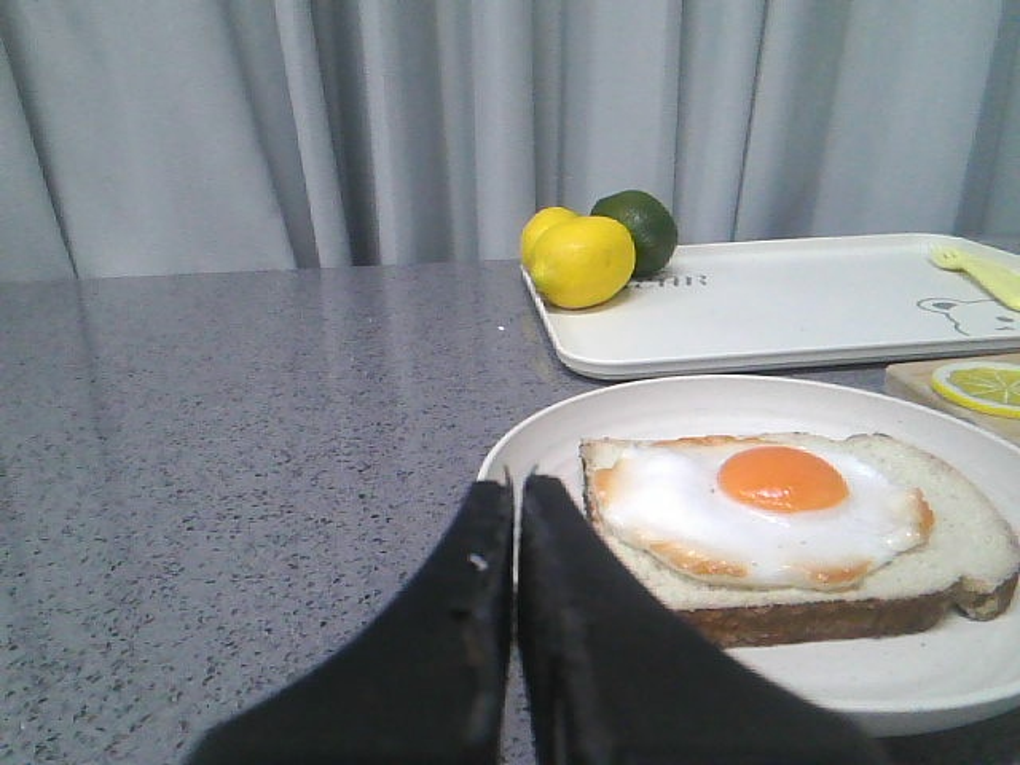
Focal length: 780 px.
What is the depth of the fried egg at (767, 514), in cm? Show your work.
Physical span ≈ 10.4 cm
Endpoints: (597, 497), (929, 531)
Apparent span = √((929 − 597)² + (531 − 497)²) = 334 px
Depth = focal length × physical span ÷ apparent span = 780 × 10.4 ÷ 334 = 24.3 cm
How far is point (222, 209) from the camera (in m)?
0.678
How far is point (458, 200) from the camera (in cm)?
73.0
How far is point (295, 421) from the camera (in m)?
0.394
